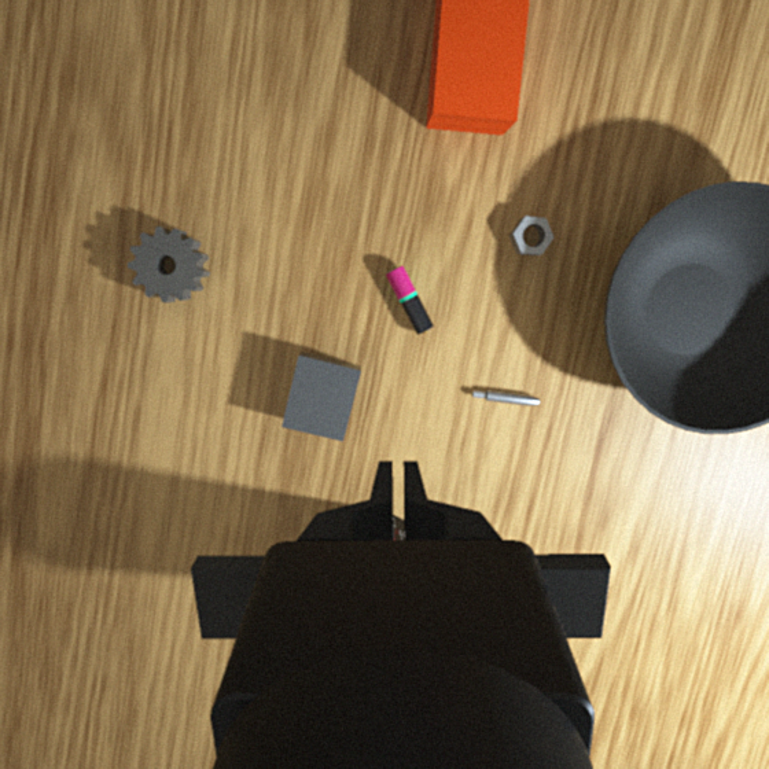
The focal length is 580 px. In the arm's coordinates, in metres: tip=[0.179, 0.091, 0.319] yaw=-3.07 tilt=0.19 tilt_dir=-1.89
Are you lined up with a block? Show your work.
Block: at (322, 396)
Where the gripper would land: (372, 375)
Offset right in the picture ≈ -0.037 m
Offset up in the picture ≈ -0.011 m
Picture right, in the arm's axes = (cos(yaw), sin(yaw)) = (cos(-3.07), sin(-3.07)) = (-0.997, -0.072)
Picture up, in the arm's axes = (-sin(yaw), cos(yaw)) = (0.072, -0.997)
Move = offset right × picture right + offset up × picture up = -0.037 × (-0.997, -0.072) + (-0.011) × (0.072, -0.997) = (0.036, 0.014) m
New position = tip + move = (0.179, 0.091) + (0.036, 0.014) = (0.215, 0.105) m
Length of the move = √(0.036² + 0.014²) = 0.039 m
Lined up (within 0.02 m)? 0.039 ≥ 0.02, so no
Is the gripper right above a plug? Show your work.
Plug: at (506, 397)
Where the gripper would land: (372, 375)
Offset right in the picture ≈ 0.100 m
Offset up in the picture ≈ -0.018 m
Picture right, in the arm's axes = (cos(yaw), sin(yaw)) = (cos(-3.07), sin(-3.07)) = (-0.997, -0.072)
Picture up, in the arm's axes = (-sin(yaw), cos(yaw)) = (0.072, -0.997)
Move = offset right × picture right + offset up × picture up = 0.100 × (-0.997, -0.072) + (-0.018) × (0.072, -0.997) = (-0.101, 0.011) m
New position = tip + move = (0.179, 0.091) + (-0.101, 0.011) = (0.078, 0.102) m
Length of the move = √((-0.101)² + 0.011²) = 0.102 m
Lined up (within 0.02 m)? 0.102 ≥ 0.02, so no
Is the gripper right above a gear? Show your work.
Gear: at (155, 265)
Where the gripper would land: (372, 375)
Offset right in the picture ≈ -0.150 m
Offset up in the picture ≈ 0.082 m
Picture right, in the arm's axes = (cos(yaw), sin(yaw)) = (cos(-3.07), sin(-3.07)) = (-0.997, -0.072)
Picture up, in the arm's axes = (-sin(yaw), cos(yaw)) = (0.072, -0.997)
Move = offset right × picture right + offset up × picture up = -0.150 × (-0.997, -0.072) + 0.082 × (0.072, -0.997) = (0.155, -0.071) m
New position = tip + move = (0.179, 0.091) + (0.155, -0.071) = (0.334, 0.020) m
Length of the move = √(0.155² + (-0.071)²) = 0.170 m
Lined up (within 0.02 m)? 0.170 ≥ 0.02, so no
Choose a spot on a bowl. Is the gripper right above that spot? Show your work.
Bowl: at (696, 311)
Where the gripper would land: (372, 375)
Offset right in the picture ≈ 0.247 m
Offset up in the picture ≈ 0.044 m
Picture right, in the arm's axes = (cos(yaw), sin(yaw)) = (cos(-3.07), sin(-3.07)) = (-0.997, -0.072)
Picture up, in the arm's axes = (-sin(yaw), cos(yaw)) = (0.072, -0.997)
Move = offset right × picture right + offset up × picture up = 0.247 × (-0.997, -0.072) + 0.044 × (0.072, -0.997) = (-0.243, -0.062) m
New position = tip + move = (0.179, 0.091) + (-0.243, -0.062) = (-0.064, 0.029) m
Length of the move = √((-0.243)² + (-0.062)²) = 0.251 m
Lined up (within 0.02 m)? 0.251 ≥ 0.02, so no
